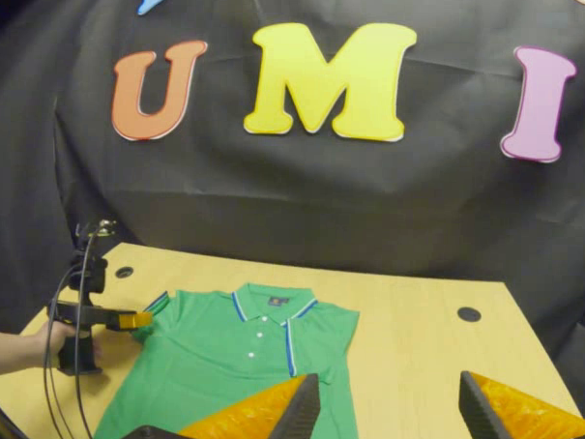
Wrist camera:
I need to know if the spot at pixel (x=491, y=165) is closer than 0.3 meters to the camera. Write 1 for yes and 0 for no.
0
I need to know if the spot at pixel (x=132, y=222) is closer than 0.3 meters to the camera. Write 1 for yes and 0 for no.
0
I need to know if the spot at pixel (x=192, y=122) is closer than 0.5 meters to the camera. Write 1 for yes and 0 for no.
0
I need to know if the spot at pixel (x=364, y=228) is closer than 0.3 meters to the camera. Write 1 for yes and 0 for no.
0
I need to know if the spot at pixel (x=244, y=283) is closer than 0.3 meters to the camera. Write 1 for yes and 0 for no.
0
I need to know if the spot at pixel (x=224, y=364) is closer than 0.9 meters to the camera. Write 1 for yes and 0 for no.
1
